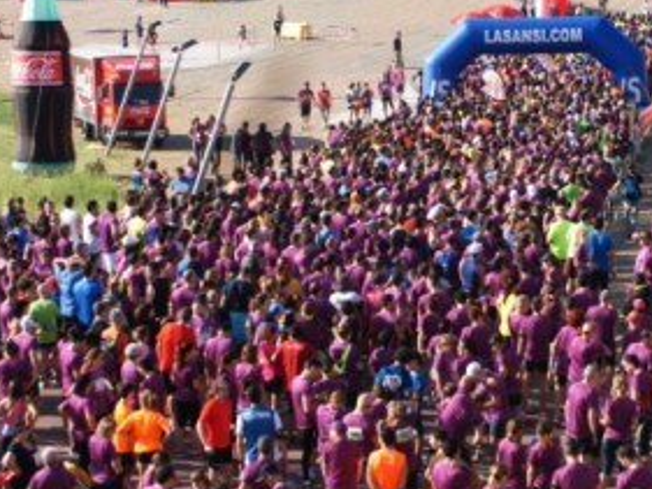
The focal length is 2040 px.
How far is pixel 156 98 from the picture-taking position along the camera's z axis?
142 feet

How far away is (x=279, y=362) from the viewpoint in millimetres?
16787

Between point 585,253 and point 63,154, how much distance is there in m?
17.0

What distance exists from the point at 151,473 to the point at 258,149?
22.4 meters

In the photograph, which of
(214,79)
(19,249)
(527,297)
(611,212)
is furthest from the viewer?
(214,79)

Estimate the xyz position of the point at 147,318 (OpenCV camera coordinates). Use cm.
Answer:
(-158, 66, 1829)

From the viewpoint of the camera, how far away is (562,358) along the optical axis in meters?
16.9

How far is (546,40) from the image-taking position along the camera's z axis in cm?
3790

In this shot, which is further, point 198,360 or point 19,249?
point 19,249

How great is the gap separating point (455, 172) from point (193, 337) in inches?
380

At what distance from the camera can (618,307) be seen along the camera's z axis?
22.3 m

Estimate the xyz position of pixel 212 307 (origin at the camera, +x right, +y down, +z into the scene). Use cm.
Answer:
(-97, 54, 1765)

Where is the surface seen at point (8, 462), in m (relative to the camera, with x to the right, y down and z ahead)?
(-2.23, 1.54, 14.64)

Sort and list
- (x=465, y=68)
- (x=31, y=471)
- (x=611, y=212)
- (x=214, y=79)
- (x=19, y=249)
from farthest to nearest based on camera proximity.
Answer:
(x=214, y=79) > (x=465, y=68) > (x=611, y=212) > (x=19, y=249) > (x=31, y=471)

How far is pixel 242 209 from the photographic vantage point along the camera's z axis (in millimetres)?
23213

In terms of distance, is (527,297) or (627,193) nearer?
(527,297)

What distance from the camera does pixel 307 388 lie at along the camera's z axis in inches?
613

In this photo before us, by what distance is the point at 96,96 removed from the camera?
1703 inches

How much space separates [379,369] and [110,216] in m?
8.67

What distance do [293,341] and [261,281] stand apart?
6.38 feet

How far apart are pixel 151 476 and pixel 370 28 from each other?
5244 cm

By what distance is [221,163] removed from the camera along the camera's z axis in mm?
39187

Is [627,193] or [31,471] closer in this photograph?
[31,471]
